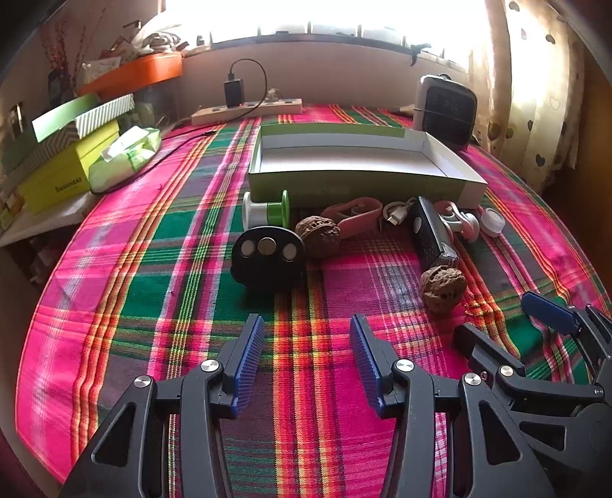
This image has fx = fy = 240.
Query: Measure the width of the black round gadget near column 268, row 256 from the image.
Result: 1.8 inches.
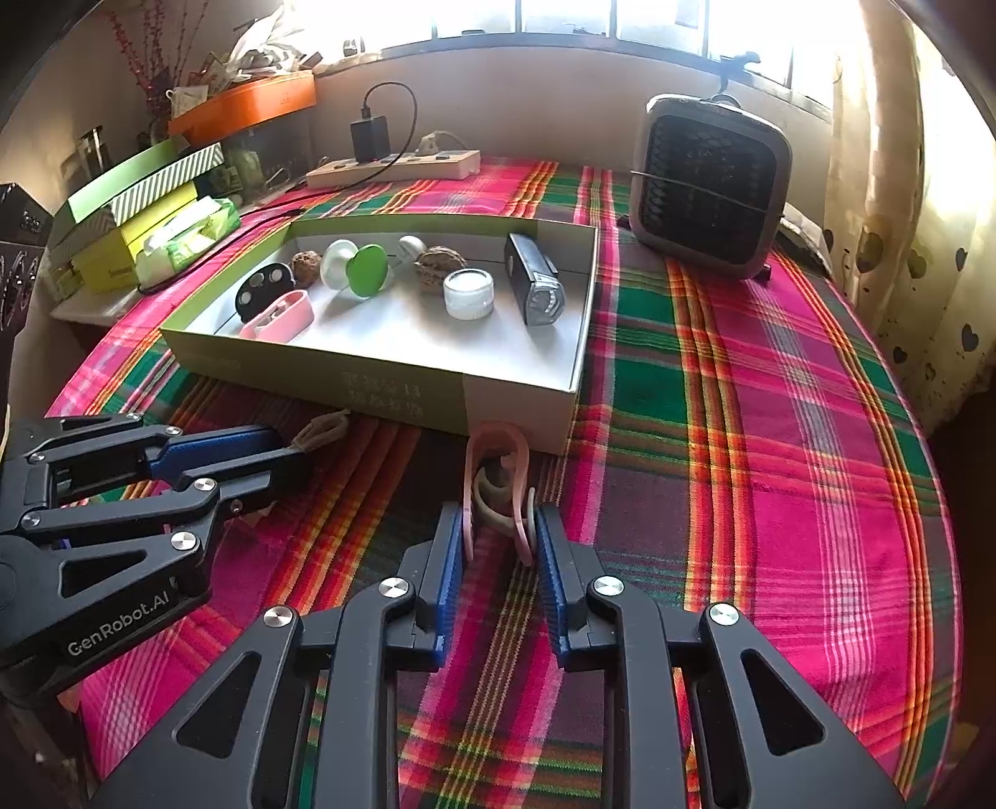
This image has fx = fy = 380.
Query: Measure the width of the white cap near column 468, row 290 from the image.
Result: 1.0 inches.
